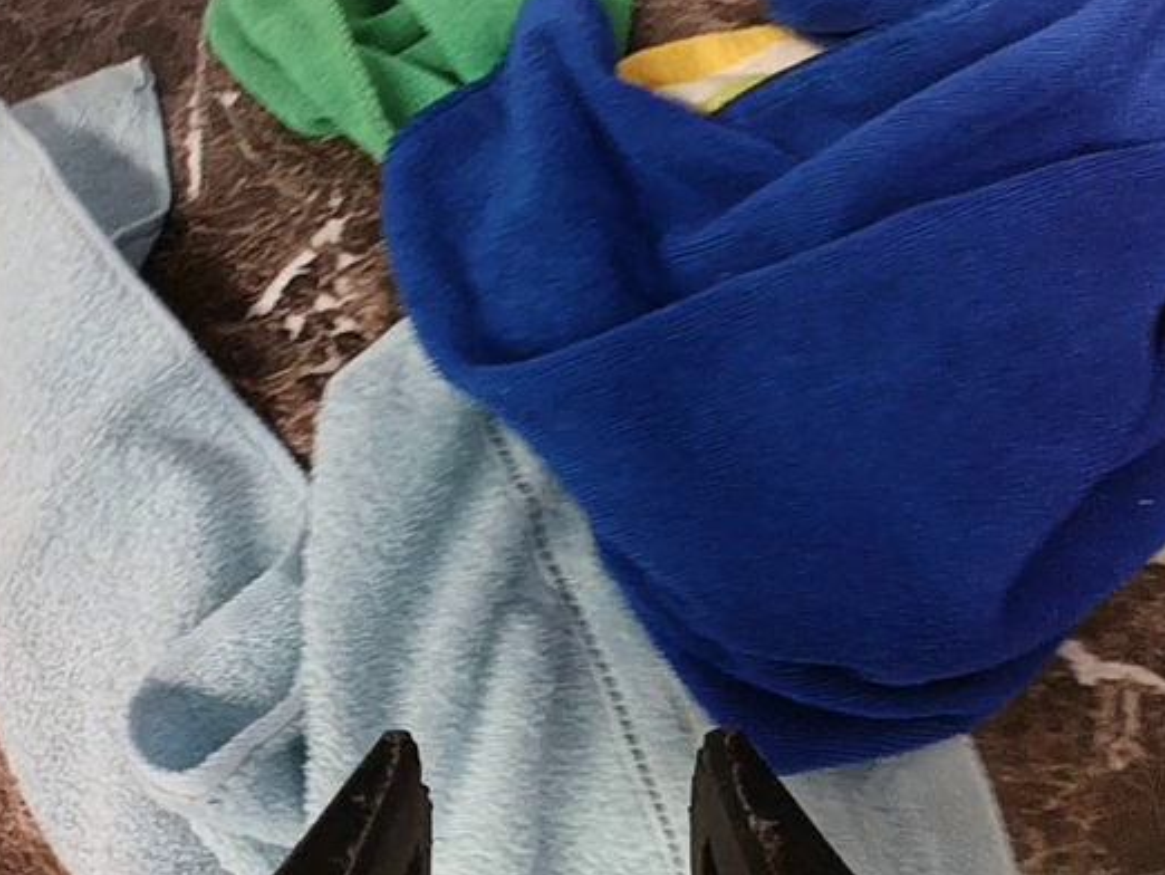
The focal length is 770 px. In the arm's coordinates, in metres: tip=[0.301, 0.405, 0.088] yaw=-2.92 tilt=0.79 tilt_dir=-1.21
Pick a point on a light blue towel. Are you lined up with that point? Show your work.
Light blue towel: at (199, 621)
Spot straight below the gripper: (604, 716)
Error right in the image ≈ -0.095 m
Error up in the image ≈ 0.017 m
Image right, in the arm's axes = (cos(yaw), sin(yaw)) = (cos(-2.92), sin(-2.92)) = (-0.976, -0.220)
Image up, in the arm's axes = (-sin(yaw), cos(yaw)) = (0.220, -0.976)
Move = error right · image right + error up · image up = -0.095 · (-0.976, -0.220) + 0.017 · (0.220, -0.976) = (0.096, 0.004) m
Goal = tip + move = (0.301, 0.405) + (0.096, 0.004) = (0.397, 0.409) m
Distance to move = √(0.096² + 0.004²) = 0.096 m
Lined up (within 0.02 m)? 0.096 ≥ 0.02, so no
